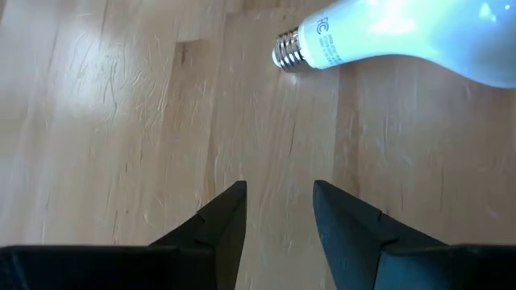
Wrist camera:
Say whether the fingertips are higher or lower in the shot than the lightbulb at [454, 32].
Lower.
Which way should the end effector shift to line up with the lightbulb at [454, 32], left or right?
Right.
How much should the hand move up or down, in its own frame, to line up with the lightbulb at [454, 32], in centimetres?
Up: 6.3 cm.
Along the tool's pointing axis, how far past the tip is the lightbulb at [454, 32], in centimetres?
1.4 cm.
